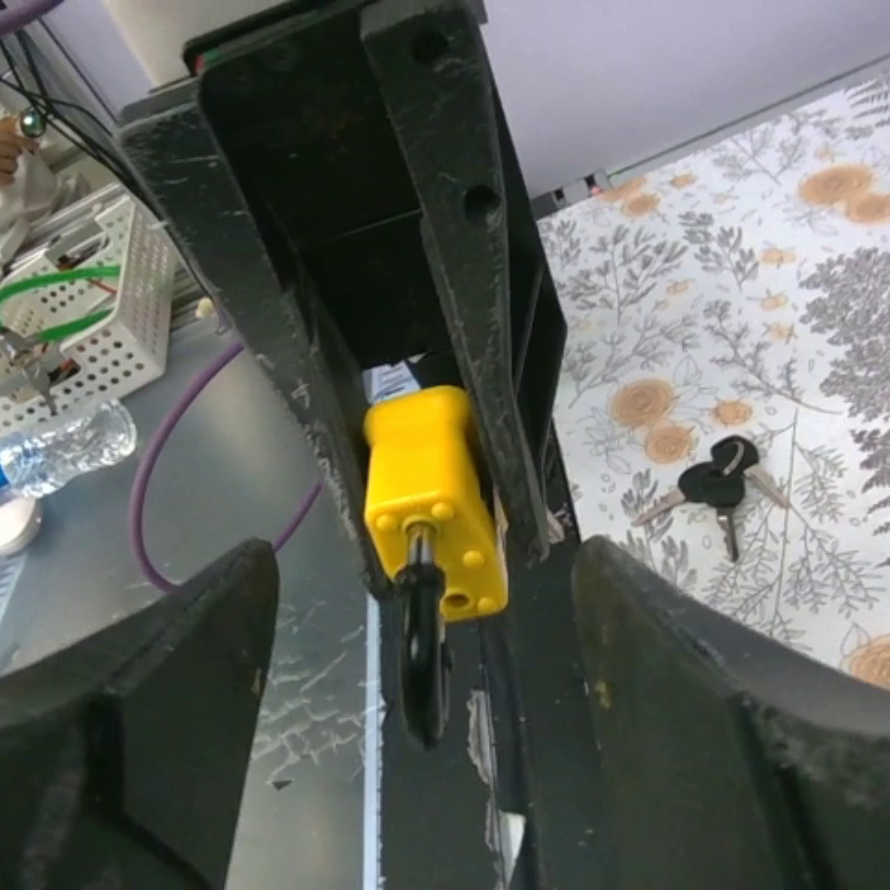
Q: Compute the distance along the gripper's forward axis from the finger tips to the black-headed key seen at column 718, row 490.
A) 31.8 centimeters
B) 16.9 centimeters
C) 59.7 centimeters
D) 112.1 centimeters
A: B) 16.9 centimeters
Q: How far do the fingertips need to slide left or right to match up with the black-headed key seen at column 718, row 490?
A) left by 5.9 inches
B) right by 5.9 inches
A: B) right by 5.9 inches
